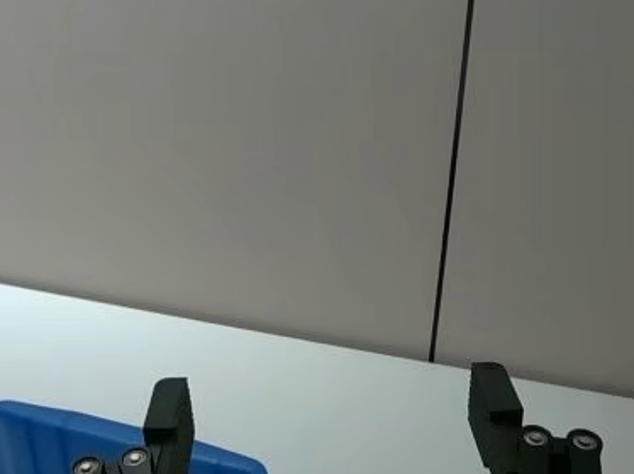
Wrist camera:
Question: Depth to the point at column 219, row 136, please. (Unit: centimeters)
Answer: The depth is 55.3 cm.

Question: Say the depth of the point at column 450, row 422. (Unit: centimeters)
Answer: Estimated at 50.1 cm.

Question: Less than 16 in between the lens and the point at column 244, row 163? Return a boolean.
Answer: false

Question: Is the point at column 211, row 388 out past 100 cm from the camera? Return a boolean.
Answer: false

